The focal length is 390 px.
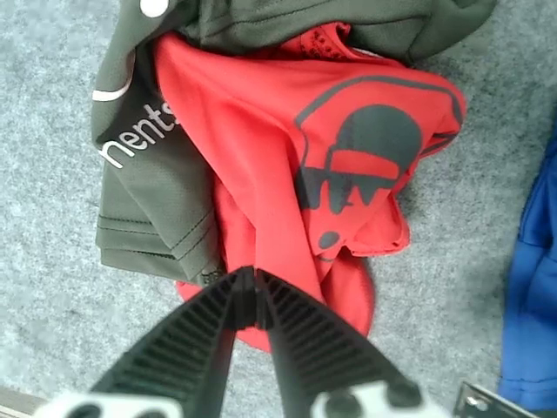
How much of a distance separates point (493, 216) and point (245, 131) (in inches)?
5.84

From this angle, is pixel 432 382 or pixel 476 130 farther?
pixel 432 382

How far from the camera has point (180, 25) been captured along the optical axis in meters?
0.187

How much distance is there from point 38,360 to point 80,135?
0.168 meters

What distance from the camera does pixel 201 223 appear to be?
0.195 meters

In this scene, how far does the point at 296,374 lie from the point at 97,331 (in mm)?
237

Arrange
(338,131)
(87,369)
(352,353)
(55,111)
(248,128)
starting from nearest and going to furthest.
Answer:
(352,353)
(338,131)
(248,128)
(55,111)
(87,369)

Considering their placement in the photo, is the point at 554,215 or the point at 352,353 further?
the point at 554,215

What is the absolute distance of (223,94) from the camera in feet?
0.611

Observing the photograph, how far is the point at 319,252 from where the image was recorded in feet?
0.583

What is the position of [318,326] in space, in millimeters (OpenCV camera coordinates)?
(10, 29, 97)

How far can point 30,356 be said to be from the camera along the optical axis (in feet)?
0.938

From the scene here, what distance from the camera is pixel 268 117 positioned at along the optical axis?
18.3 cm

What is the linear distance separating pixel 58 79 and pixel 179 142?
10.0cm

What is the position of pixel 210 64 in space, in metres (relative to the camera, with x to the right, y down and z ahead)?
(-0.031, -0.067, 0.181)

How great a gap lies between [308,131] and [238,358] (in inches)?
6.71

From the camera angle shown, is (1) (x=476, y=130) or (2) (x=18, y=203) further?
(2) (x=18, y=203)

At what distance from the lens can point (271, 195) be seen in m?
0.174

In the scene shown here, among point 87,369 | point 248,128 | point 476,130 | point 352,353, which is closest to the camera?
point 352,353

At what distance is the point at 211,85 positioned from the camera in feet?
0.613

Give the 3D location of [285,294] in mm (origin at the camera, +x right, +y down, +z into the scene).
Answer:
(2, 25, 114)

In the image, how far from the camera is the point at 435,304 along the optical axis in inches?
9.37

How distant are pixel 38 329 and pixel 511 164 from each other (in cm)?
32.4
